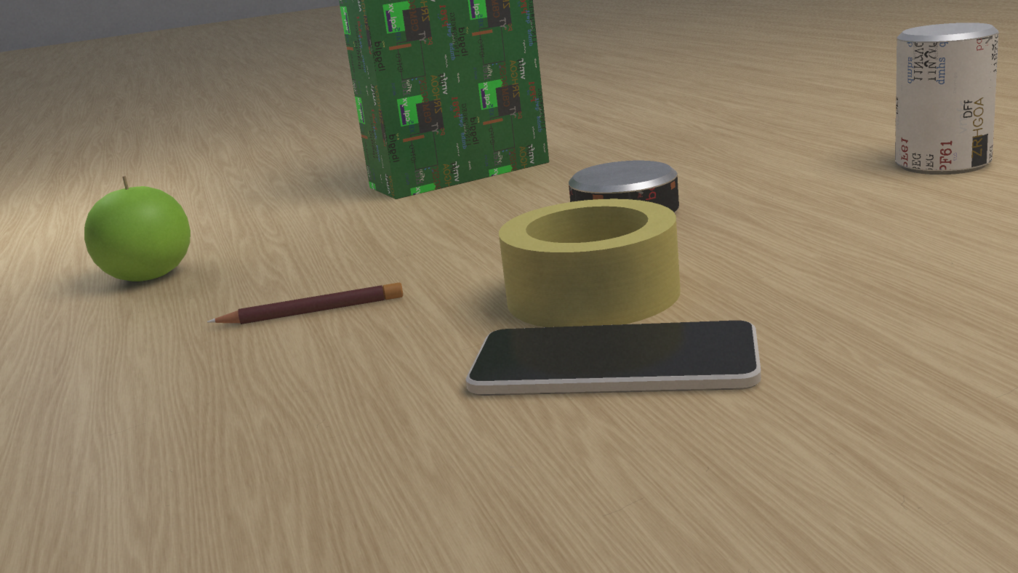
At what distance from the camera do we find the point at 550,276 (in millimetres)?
589

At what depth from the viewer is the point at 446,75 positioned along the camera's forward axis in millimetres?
932

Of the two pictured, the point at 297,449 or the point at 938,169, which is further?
the point at 938,169

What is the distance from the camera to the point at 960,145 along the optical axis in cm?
79.8

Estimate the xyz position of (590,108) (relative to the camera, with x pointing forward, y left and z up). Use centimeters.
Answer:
(126.2, -10.1, 22.1)

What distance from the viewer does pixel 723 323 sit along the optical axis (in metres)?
0.559

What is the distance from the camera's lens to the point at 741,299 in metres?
0.611

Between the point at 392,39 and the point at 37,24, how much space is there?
325.5 centimetres

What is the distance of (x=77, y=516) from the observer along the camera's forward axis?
1.497 feet

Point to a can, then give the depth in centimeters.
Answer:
(945, 97), 78.7 centimeters

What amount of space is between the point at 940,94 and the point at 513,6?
1.262ft

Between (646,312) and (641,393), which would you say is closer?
(641,393)

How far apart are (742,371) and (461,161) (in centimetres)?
51.4

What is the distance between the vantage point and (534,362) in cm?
53.8

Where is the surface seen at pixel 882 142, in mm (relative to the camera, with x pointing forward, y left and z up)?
(934, -344, 133)

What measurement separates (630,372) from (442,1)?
515 millimetres

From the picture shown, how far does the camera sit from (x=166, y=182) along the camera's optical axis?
1130 millimetres
